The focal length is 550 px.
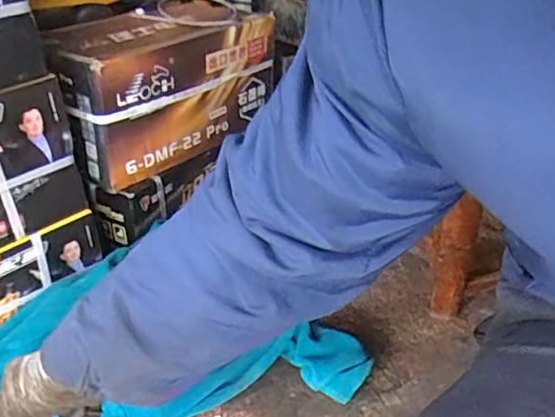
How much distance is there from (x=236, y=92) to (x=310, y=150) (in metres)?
0.769

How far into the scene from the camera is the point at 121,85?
77.6 centimetres

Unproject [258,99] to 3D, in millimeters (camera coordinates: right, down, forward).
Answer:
(-37, -212, 1068)

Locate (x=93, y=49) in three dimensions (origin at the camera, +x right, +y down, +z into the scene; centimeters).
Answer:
(-29.1, -25.1, 86.0)

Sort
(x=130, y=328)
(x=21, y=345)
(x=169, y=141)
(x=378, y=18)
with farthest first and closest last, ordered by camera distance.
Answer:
(x=169, y=141)
(x=21, y=345)
(x=130, y=328)
(x=378, y=18)

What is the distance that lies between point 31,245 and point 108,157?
166 mm

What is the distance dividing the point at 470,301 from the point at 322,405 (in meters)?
0.345

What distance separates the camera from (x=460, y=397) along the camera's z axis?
1.098 feet

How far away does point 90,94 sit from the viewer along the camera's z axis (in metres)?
0.764

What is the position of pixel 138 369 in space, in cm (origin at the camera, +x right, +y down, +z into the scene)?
(-10.6, 12.1, 41.8)

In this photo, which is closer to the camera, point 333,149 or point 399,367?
point 333,149

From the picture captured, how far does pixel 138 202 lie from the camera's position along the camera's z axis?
84.4 cm

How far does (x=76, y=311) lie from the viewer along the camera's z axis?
0.445m

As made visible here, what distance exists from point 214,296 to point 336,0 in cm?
22.5

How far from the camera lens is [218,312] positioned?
0.386 m

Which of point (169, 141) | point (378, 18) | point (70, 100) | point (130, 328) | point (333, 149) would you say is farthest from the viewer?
point (169, 141)

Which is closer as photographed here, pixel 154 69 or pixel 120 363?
pixel 120 363

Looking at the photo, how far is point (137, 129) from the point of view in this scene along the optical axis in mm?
832

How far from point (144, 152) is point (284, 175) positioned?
23.29 inches

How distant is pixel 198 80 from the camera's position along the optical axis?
35.55 inches

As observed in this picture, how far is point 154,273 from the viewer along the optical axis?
0.397 m

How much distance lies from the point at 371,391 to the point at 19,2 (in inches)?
27.28

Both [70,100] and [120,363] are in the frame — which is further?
[70,100]
